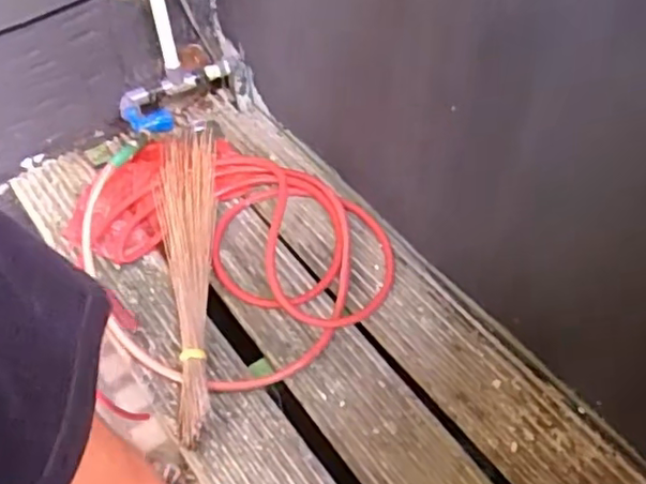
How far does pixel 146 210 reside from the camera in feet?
3.79

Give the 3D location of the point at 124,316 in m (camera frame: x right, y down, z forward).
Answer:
(-0.316, 0.119, 1.031)

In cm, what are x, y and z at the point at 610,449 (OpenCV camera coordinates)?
(38.9, 28.1, 89.6)

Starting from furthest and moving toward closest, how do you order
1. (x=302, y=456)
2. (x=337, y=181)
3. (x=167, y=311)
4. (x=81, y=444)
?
(x=337, y=181)
(x=167, y=311)
(x=302, y=456)
(x=81, y=444)

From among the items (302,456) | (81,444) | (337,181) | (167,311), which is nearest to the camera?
(81,444)

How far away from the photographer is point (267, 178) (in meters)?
1.17

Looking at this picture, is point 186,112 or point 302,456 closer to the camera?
point 302,456

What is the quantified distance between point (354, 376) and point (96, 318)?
689 mm

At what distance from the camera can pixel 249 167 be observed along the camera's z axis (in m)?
1.19

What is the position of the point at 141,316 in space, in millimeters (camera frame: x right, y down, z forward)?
(-292, 120, 1041)

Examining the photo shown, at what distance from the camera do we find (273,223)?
3.753ft

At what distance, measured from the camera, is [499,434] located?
2.997 feet

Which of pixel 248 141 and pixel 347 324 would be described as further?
pixel 248 141

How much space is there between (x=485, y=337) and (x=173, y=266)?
1.629 ft

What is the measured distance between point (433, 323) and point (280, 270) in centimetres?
27.0

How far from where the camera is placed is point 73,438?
0.30 metres

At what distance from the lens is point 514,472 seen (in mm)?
890

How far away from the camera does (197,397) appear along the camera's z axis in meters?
0.91

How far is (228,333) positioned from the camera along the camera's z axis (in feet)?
3.39

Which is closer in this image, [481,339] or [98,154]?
[481,339]

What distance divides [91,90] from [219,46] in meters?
0.25

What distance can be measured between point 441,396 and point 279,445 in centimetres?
24.5

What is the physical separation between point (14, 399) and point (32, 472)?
0.143ft
